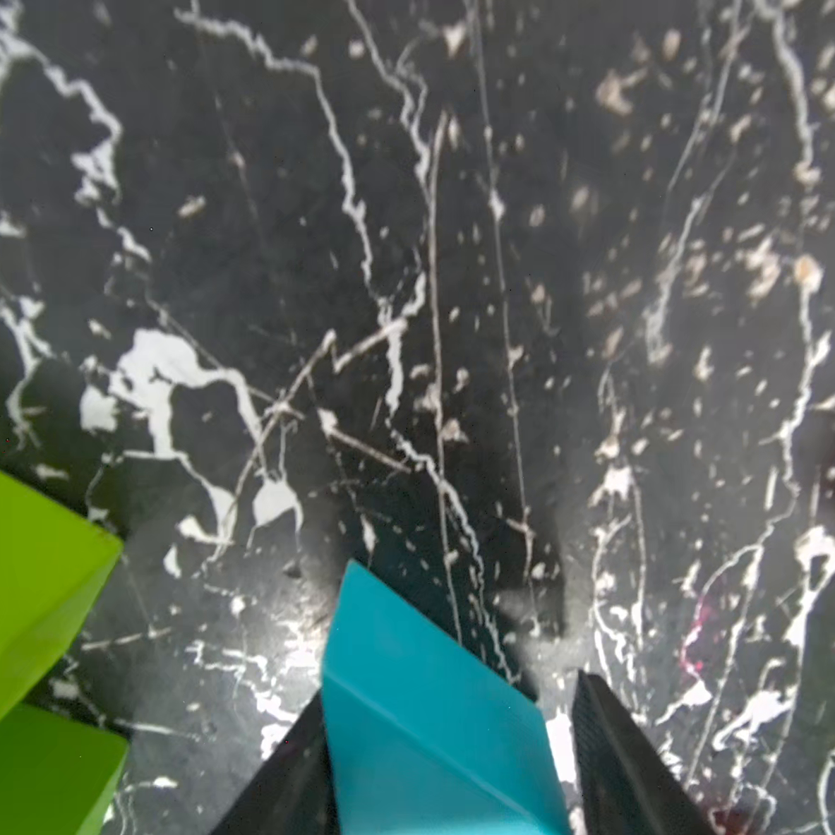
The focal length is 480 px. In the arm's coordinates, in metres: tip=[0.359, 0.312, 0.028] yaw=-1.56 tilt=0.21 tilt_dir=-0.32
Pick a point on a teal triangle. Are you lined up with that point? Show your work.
Teal triangle: pixel (433, 735)
Going straight down, the gripper lands at: (475, 698)
Gap right in the picture ≈ -0.008 m
Gap up in the picture ≈ 0.010 m, after correcting for the viewing angle (in raw pixels, the point is below the landing spot)
Picture right, in the arm's axes = (cos(yaw), sin(yaw)) = (cos(-1.56), sin(-1.56)) = (0.011, -1.000)
Picture up, in the arm's axes = (-sin(yaw), cos(yaw)) = (1.000, 0.011)
Move = gap right * picture right + gap up * picture up = -0.008 * (0.011, -1.000) + 0.010 * (1.000, 0.011) = (0.010, 0.008) m
Goal = tip + move = (0.359, 0.312) + (0.010, 0.008) = (0.369, 0.320) m
Length of the move = sqrt(0.010^2 + 0.008^2) = 0.013 m
Lined up (within 0.02 m)? 0.013 < 0.02, so yes
